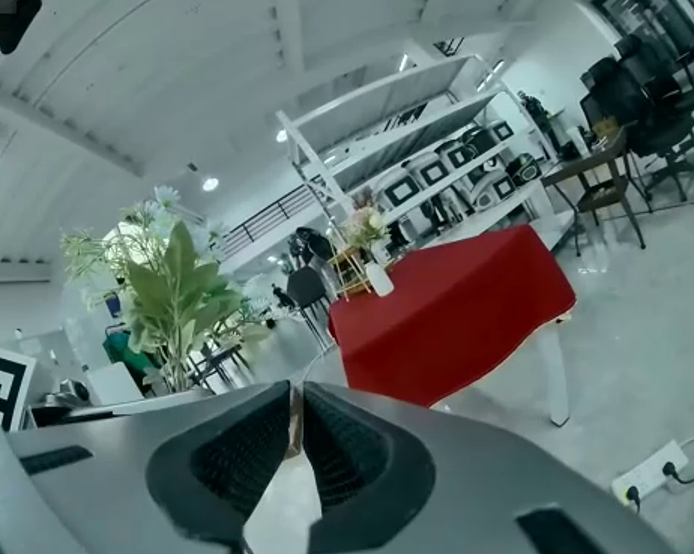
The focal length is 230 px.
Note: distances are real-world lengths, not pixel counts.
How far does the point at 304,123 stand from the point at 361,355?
58.07 inches

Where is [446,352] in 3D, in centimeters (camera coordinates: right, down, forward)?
(24.0, 17.5, 52.2)

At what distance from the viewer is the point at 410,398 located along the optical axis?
505 millimetres

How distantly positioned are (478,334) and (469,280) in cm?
13.2

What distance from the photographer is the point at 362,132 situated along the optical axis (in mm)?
1925

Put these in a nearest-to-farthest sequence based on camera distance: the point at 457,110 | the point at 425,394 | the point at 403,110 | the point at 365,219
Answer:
the point at 425,394, the point at 365,219, the point at 457,110, the point at 403,110

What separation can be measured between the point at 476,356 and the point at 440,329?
12.3 centimetres

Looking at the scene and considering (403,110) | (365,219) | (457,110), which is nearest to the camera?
(365,219)

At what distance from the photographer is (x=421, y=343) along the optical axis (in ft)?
1.70

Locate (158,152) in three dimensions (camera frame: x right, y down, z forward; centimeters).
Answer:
(-184.1, -129.3, 161.1)

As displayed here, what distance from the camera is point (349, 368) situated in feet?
1.64

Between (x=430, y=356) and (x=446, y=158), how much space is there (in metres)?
1.73

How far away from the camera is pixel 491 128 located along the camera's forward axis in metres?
1.73

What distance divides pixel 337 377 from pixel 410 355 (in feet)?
5.21

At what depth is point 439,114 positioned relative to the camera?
1.43 m

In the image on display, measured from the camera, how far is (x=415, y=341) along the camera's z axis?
20.40 inches

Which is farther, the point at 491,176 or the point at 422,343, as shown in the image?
the point at 491,176

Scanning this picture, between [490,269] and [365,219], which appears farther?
[365,219]

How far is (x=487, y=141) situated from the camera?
1.72 m

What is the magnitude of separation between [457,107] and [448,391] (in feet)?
6.21

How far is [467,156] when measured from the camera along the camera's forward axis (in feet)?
5.64

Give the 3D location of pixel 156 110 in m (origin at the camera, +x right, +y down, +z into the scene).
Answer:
(-1.542, -1.462, 1.231)

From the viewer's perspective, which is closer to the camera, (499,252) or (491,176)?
(499,252)
